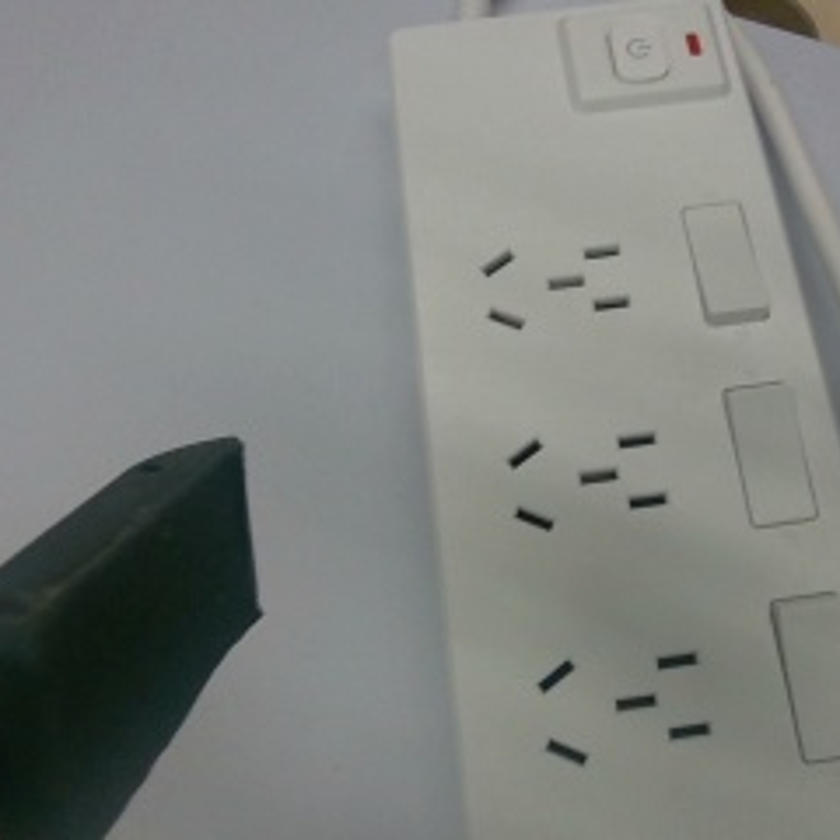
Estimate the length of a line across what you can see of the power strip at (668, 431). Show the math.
Actual span ≈ 8.3 cm
Endpoints: (432, 455), (829, 415)
Span in pixels = √((829 - 432)² + (455 - 415)²) = 399 px
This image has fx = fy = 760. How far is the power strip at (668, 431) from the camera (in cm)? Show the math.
Distance = focal length · actual span / span in pixels = 760 · 8.3 / 399 = 15.8 cm
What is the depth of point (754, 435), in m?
0.158
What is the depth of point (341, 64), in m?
0.217
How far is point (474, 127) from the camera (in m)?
0.181
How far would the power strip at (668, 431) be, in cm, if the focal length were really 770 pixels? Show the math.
Distance = focal length · actual span / span in pixels = 770 · 8.3 / 399 = 16.0 cm
